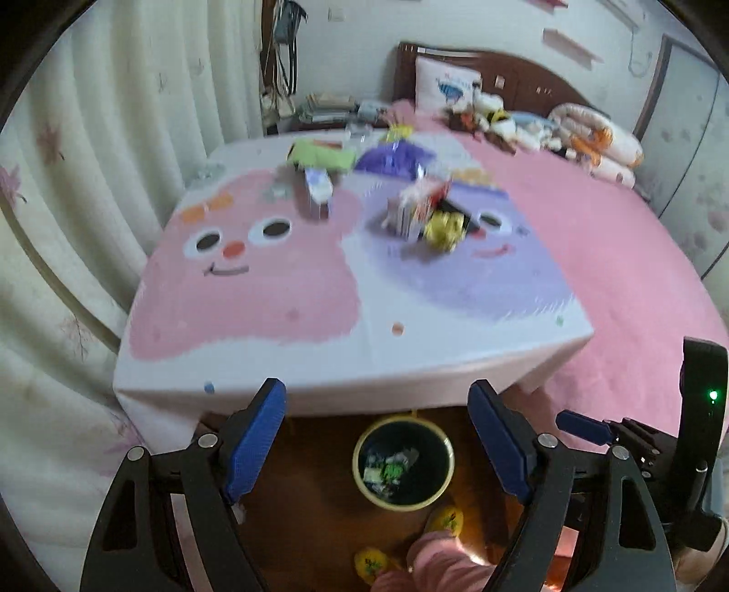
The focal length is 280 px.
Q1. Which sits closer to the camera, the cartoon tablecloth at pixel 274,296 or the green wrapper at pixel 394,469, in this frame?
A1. The cartoon tablecloth is nearer.

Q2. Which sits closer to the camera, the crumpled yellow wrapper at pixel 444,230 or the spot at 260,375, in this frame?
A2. The spot at 260,375 is nearer.

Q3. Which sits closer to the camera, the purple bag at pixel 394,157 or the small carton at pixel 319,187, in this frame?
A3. The small carton is nearer.

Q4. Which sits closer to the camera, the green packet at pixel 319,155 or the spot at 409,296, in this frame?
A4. The spot at 409,296 is nearer.

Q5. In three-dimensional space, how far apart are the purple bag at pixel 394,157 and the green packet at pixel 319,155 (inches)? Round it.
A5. Just about 6 in.

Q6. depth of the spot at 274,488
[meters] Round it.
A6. The depth is 0.73 m.

